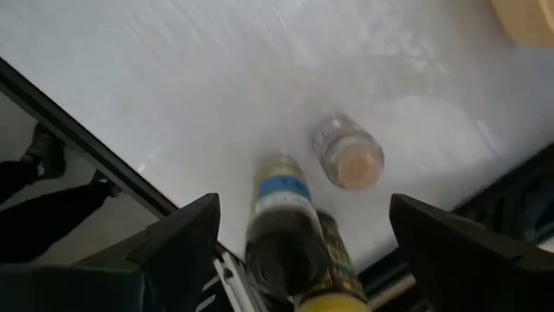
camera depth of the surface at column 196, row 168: 0.233 m
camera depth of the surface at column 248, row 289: 0.260 m
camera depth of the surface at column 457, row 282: 0.073 m
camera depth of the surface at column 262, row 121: 0.221 m
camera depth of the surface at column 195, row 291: 0.089 m
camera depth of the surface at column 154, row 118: 0.217 m
